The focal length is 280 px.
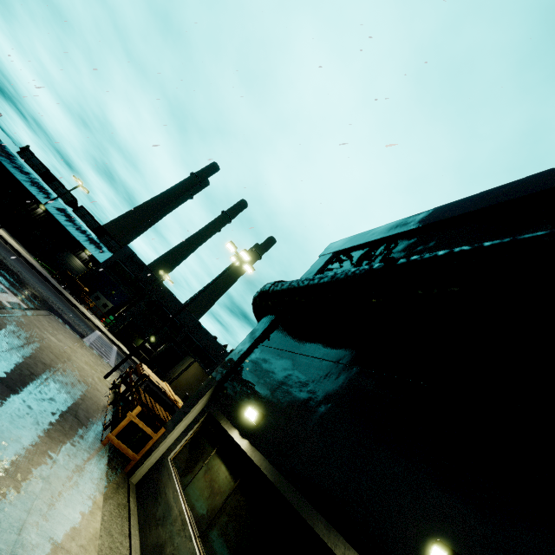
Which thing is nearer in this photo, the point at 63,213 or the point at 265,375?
the point at 265,375

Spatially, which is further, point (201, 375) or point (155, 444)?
point (201, 375)

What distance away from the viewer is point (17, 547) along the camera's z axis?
11.2 ft

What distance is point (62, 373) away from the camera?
956cm

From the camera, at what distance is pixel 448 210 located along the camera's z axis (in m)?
7.91

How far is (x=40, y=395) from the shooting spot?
7043 mm

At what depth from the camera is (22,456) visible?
475cm

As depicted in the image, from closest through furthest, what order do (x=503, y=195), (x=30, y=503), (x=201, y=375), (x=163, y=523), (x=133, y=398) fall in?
(x=30, y=503) → (x=163, y=523) → (x=503, y=195) → (x=133, y=398) → (x=201, y=375)

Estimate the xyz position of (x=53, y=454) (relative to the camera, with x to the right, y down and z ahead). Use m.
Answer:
(-4.41, 3.49, 5.46)

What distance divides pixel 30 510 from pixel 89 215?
190ft

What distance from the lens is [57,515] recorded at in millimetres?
4309

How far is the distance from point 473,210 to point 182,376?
64.4 feet

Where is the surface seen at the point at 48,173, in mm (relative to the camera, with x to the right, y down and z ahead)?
(-40014, -18299, 48594)

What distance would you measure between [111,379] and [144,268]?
33.3 metres

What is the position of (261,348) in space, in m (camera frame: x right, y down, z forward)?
(-0.53, 2.35, 9.23)

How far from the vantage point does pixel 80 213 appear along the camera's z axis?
50.2 m

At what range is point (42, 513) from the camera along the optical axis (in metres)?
4.10

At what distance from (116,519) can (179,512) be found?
4.55ft

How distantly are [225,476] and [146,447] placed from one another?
12.2 feet

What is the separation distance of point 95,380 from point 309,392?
10956 mm

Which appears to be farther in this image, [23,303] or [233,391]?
[23,303]

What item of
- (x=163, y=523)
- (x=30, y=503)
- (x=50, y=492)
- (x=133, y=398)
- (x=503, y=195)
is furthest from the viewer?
(x=133, y=398)

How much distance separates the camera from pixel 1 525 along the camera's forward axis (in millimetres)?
3455
